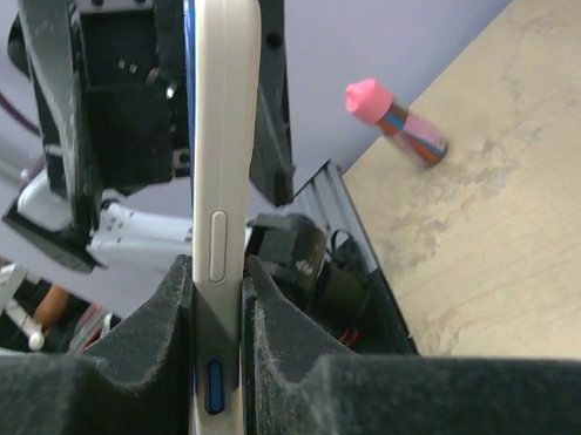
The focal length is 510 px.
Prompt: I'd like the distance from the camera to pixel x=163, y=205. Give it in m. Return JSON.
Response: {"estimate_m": 0.790}

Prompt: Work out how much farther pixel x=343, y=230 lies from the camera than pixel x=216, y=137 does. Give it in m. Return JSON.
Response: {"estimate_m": 0.526}

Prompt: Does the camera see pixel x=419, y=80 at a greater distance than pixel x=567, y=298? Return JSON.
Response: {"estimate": true}

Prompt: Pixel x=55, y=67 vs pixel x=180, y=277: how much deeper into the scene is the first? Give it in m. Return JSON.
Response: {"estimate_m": 0.078}

